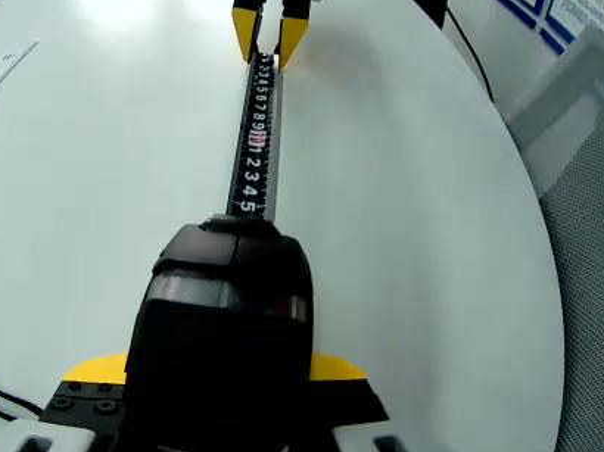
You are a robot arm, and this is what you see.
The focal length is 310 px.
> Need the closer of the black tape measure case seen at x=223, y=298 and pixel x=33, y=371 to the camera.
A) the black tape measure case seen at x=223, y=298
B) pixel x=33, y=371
A
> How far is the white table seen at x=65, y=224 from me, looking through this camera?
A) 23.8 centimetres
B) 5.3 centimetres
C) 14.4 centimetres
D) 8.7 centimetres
C
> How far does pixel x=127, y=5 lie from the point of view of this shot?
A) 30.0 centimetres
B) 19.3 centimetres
A
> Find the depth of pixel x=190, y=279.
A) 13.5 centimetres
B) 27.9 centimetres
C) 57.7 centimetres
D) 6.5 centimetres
D
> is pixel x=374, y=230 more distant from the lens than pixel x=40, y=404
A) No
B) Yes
B
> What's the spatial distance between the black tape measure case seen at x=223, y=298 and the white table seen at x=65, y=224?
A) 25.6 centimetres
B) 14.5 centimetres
B
